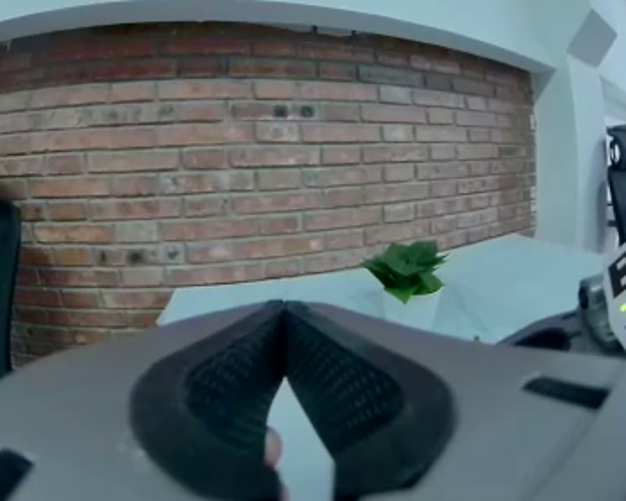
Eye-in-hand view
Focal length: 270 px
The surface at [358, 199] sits 741 millimeters from the camera.
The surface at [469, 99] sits 777 millimeters from the camera.
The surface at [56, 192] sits 490 millimeters from the camera.
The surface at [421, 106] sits 726 millimeters from the camera.
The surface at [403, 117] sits 717 millimeters from the camera.
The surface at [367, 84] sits 656 millimeters from the camera.
